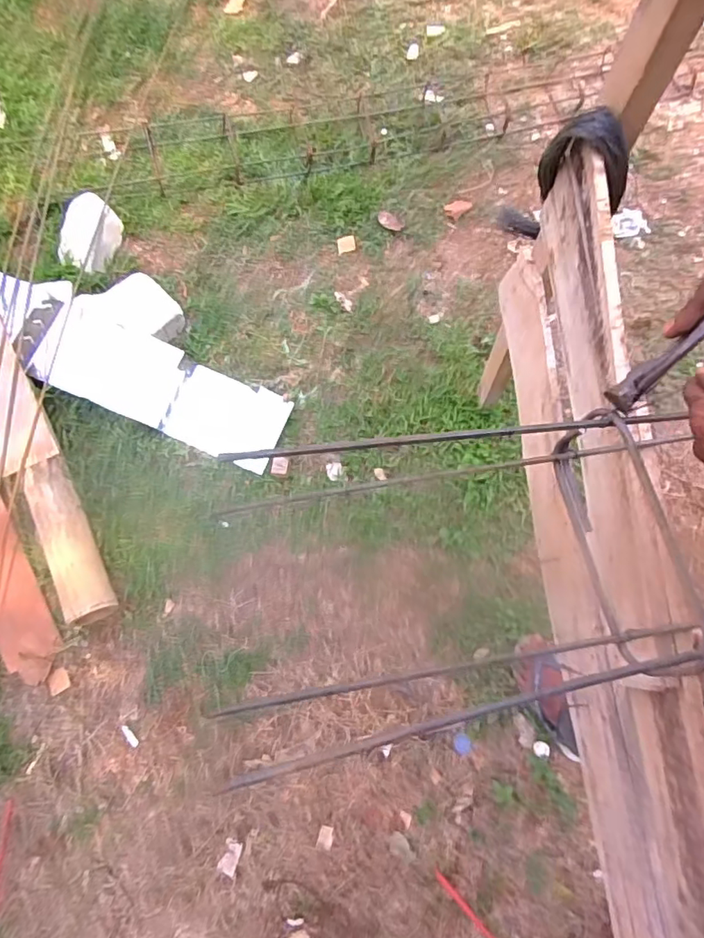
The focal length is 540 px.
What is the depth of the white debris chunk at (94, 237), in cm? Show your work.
Opposite edges: (91, 192), (91, 274)
True size ≈ 21.8 cm
Apparent size = 274 - 192 = 82 px
Depth = focal length · true size / apparent size = 540 · 21.8 / 82 = 143.6 cm
